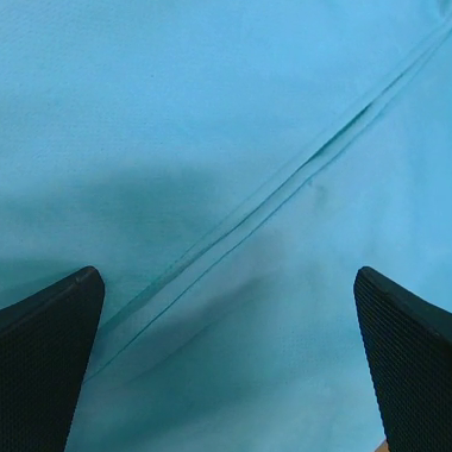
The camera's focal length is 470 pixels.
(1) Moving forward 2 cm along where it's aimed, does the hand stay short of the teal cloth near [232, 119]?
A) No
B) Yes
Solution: B
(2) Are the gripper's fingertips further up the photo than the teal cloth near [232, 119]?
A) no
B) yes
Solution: A
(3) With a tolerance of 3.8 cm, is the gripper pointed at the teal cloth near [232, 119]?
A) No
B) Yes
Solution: B
